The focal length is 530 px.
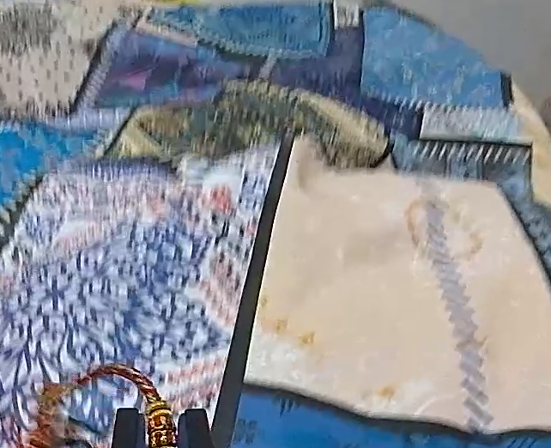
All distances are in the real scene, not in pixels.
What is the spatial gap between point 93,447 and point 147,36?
0.61 m

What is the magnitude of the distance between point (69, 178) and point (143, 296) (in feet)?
0.52

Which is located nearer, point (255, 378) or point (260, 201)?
point (255, 378)

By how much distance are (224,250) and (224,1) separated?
132.8cm

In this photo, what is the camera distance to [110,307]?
20.2 cm

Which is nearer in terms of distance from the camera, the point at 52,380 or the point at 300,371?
the point at 52,380

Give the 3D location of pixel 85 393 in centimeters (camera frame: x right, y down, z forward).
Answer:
(-6.5, 5.8, 16.8)

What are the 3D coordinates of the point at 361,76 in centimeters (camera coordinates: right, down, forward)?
(11.4, -18.5, 65.1)

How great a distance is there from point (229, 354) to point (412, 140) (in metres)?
0.39

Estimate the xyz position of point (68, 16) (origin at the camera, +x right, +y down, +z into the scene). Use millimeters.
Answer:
(-255, -281, 623)

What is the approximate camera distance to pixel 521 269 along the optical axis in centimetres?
28.6

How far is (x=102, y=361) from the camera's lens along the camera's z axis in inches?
7.17

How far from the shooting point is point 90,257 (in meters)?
0.22

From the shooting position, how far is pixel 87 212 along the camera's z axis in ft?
1.02

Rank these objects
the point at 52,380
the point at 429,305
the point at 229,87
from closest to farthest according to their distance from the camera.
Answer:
the point at 52,380, the point at 429,305, the point at 229,87

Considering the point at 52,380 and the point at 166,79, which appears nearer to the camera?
the point at 52,380

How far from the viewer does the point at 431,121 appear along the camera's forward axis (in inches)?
22.53

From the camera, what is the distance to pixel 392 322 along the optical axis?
238 mm

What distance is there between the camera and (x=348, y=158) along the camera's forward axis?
0.42 metres

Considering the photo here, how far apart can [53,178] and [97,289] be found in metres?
0.16

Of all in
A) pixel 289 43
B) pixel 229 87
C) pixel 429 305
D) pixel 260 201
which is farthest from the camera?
pixel 289 43

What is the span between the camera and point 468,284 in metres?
0.27

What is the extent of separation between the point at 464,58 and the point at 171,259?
23.79 inches
